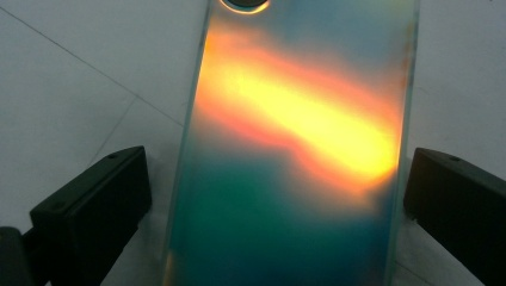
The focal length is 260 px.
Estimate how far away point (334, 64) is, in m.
0.088
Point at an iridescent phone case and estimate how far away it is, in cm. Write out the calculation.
Location: (282, 219)
Edge pixels: (184, 130), (400, 154)
Size in the image = sqrt((400 - 184)^2 + (154 - 130)^2) = 217 px
Physical size ≈ 7.6 cm
Distance from the camera = focal length * physical size / size in the image = 260 * 7.6 / 217 = 9.1 cm
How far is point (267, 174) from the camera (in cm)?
8.5
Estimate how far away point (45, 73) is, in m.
0.101
